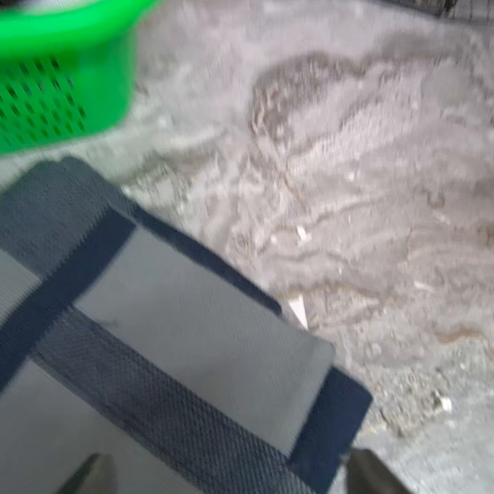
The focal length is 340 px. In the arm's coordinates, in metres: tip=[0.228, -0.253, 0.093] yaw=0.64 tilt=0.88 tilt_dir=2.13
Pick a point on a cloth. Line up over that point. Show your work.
Cloth: at (172, 315)
Going straight down, the gripper lands at: (217, 444)
Error right in the image ≈ -0.027 m
Error up in the image ≈ 0.061 m
Image right, in the arm's axes = (cos(yaw), sin(yaw)) = (cos(0.64), sin(0.64)) = (0.802, 0.597)
Image up, in the arm's axes = (-sin(yaw), cos(yaw)) = (-0.597, 0.802)
Move = error right · image right + error up · image up = -0.027 · (0.802, 0.597) + 0.061 · (-0.597, 0.802) = (-0.058, 0.033) m
Target = tip + move = (0.228, -0.253) + (-0.058, 0.033) = (0.170, -0.220) m
Length of the move = √((-0.058)² + 0.033²) = 0.067 m
Lined up already (within 0.02 m)? 0.067 ≥ 0.02, so no
